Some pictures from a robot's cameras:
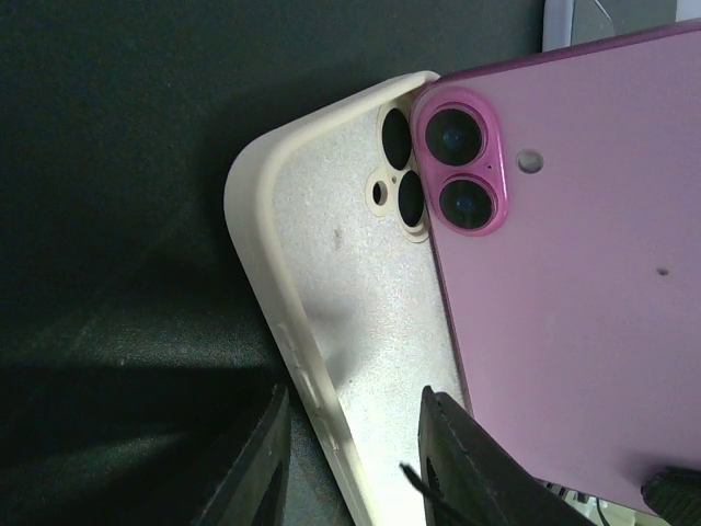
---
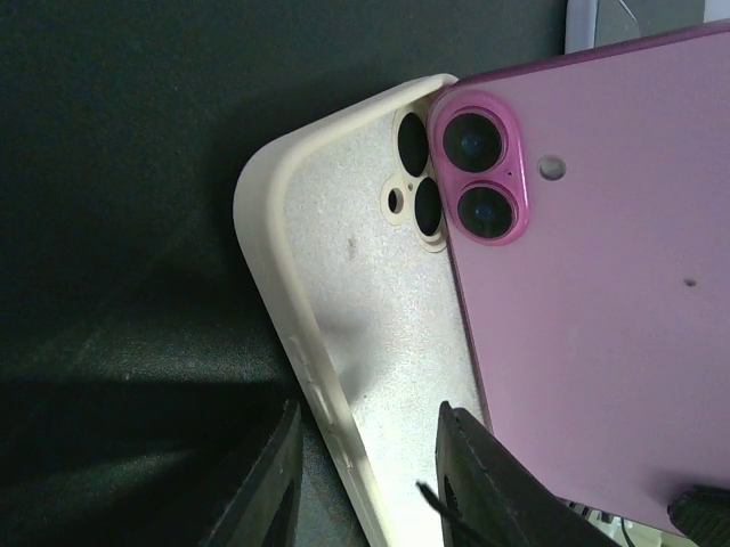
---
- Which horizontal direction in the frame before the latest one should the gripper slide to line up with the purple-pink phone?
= right
